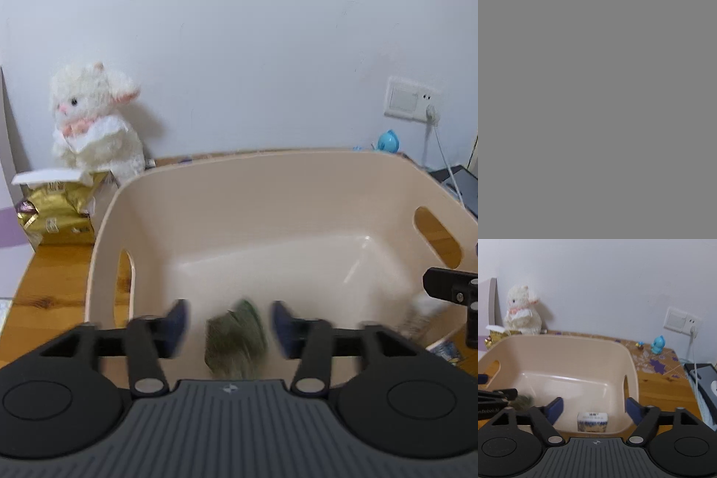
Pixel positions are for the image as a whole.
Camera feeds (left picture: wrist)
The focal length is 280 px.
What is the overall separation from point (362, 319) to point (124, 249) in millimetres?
224

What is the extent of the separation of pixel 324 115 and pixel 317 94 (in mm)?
47

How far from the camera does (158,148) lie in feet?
1.616

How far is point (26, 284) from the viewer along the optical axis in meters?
0.275

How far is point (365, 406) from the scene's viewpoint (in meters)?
0.049

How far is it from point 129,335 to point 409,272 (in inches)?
11.34

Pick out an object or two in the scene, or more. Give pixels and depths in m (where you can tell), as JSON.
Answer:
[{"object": "white plush lamb", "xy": [93, 122], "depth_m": 0.333}, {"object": "beige plastic bin", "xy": [288, 191], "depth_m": 0.270}, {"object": "gold packet box", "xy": [57, 209], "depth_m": 0.305}, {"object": "small blue packet", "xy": [446, 349], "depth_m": 0.182}, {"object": "blurred green snack packet", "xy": [235, 340]}]

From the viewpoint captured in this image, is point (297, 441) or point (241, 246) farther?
point (241, 246)

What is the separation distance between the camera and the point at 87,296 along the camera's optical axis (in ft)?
0.417

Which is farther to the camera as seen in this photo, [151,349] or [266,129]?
[266,129]

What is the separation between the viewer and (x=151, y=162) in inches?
19.26

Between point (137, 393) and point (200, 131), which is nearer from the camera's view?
point (137, 393)

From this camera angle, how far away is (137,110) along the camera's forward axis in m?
0.434

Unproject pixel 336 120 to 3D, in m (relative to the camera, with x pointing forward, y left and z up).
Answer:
(0.493, -0.197, 0.240)

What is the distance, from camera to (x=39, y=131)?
409mm

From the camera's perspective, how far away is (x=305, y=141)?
52.1cm

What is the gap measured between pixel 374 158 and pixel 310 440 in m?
0.283

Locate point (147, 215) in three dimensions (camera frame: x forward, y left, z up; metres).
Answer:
(0.243, 0.084, 0.021)
